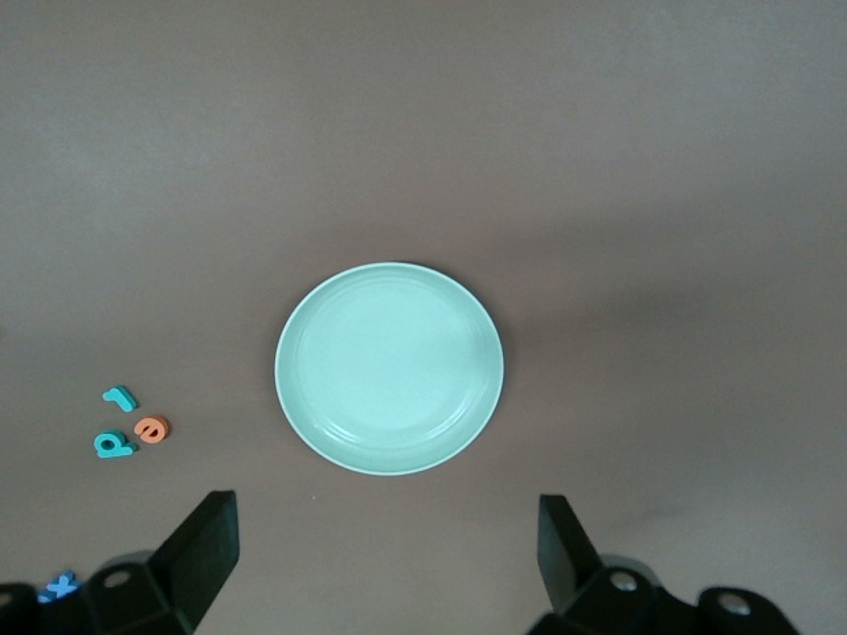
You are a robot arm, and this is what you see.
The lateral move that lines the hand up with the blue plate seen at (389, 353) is 20 millimeters to the left.
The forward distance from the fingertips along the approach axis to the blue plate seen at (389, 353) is 304 millimeters.
